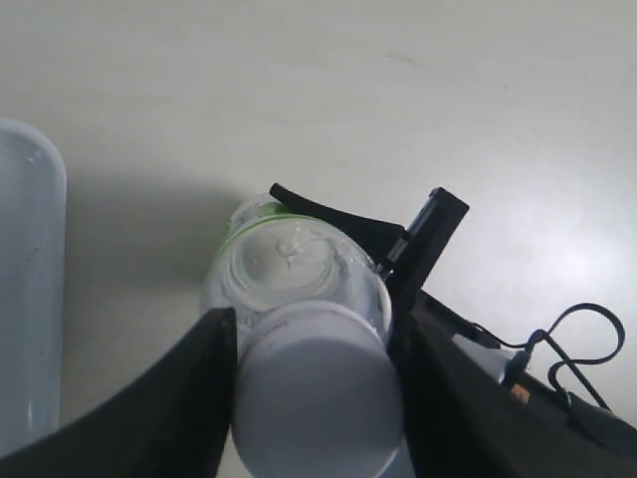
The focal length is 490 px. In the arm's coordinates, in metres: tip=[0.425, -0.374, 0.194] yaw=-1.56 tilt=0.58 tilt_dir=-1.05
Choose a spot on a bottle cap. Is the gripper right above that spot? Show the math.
Bottle cap: pixel (317, 388)
Where the gripper would land: (149, 242)
Gap right in the image ≈ -0.015 m, after correcting for the viewing angle (in raw pixels, the point is right of the landing spot)
Gap up in the image ≈ 0.001 m
Image right, in the arm's axes = (cos(yaw), sin(yaw)) = (cos(-1.56), sin(-1.56)) = (0.011, -1.000)
Image up, in the arm's axes = (-sin(yaw), cos(yaw)) = (1.000, 0.011)
Move = gap right * image right + gap up * image up = -0.015 * (0.011, -1.000) + 0.001 * (1.000, 0.011) = (0.001, 0.015) m
New position = tip + move = (0.425, -0.374) + (0.001, 0.015) = (0.426, -0.359) m
Distance to move = sqrt(0.001^2 + 0.015^2) = 0.015 m
Lined up (within 0.02 m)? 0.015 < 0.02, so yes
